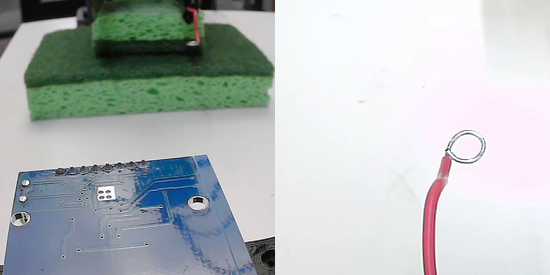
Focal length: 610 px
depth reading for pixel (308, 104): 28cm
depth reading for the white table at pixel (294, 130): 27cm
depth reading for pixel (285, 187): 26cm
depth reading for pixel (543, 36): 28cm
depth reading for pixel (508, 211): 24cm
